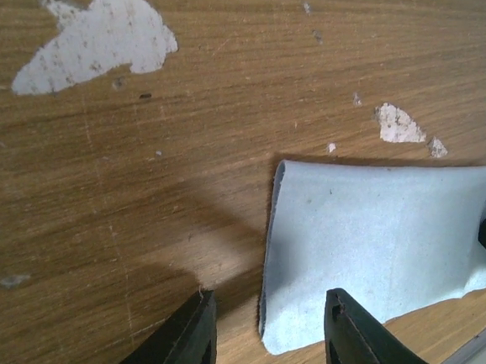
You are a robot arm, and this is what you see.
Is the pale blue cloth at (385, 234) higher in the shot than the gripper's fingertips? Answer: yes
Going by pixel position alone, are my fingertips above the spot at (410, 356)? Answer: yes
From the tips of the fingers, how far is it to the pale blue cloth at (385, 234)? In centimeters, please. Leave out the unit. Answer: 5.8
